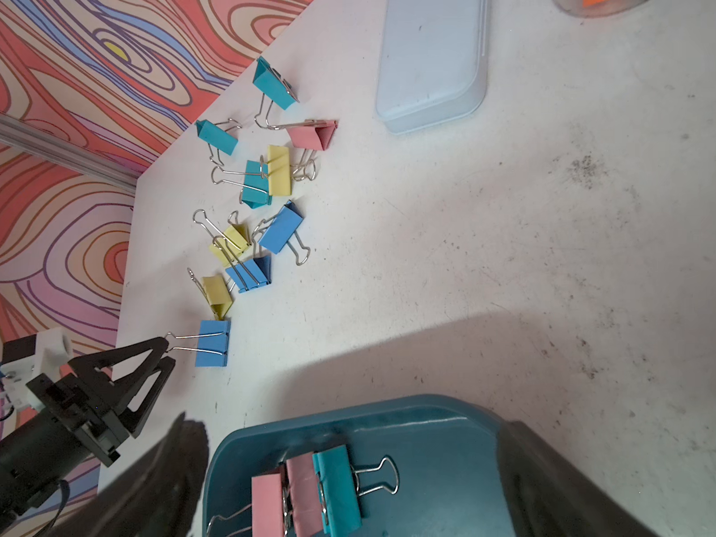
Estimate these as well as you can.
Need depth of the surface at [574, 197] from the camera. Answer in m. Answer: 0.195 metres
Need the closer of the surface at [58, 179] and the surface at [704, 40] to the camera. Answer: the surface at [704, 40]
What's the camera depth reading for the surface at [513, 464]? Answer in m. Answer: 0.087 metres
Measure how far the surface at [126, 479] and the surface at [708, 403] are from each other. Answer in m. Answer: 0.237 metres
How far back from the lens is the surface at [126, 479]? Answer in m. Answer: 0.070 metres
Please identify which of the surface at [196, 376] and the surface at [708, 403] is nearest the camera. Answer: the surface at [708, 403]
